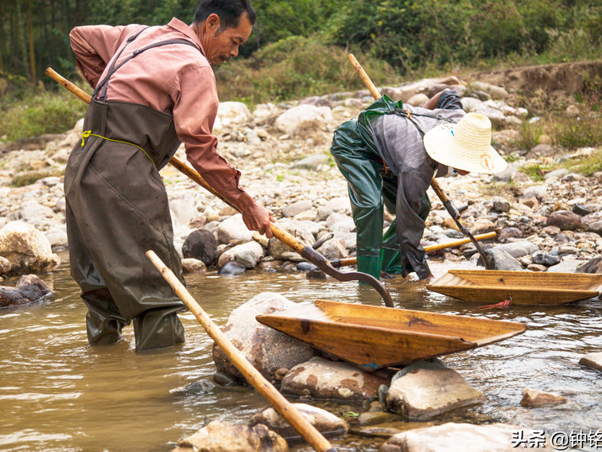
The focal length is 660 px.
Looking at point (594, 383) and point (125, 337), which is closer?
point (594, 383)

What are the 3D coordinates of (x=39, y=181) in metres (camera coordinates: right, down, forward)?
(-4.32, -0.73, 11.00)

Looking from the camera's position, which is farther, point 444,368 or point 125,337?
point 125,337

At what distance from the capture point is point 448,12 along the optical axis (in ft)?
46.4

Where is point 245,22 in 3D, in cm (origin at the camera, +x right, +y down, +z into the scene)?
(-29, -107, 347)

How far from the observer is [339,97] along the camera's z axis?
12673 mm

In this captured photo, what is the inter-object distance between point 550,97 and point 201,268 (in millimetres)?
7429

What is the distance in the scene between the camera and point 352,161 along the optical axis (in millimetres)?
5041

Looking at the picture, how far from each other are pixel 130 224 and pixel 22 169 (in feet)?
30.9

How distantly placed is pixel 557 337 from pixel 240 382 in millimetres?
1888

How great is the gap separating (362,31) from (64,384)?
13.0 m

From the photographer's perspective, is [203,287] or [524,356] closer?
[524,356]

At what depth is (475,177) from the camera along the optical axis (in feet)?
28.3

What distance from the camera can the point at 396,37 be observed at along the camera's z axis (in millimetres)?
14527

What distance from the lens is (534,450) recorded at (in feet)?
7.79

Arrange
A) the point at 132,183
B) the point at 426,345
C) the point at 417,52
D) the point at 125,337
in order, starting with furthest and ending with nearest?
the point at 417,52 > the point at 125,337 > the point at 132,183 > the point at 426,345

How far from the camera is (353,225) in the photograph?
7.05m

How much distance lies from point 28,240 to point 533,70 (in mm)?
9206

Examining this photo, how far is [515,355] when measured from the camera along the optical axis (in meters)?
3.55

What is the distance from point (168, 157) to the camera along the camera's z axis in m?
3.69

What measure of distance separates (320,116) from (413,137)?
7.00 metres

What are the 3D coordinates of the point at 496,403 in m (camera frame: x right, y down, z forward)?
(0.86, 0.78, 2.88)

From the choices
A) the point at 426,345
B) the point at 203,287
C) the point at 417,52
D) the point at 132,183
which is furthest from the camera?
the point at 417,52
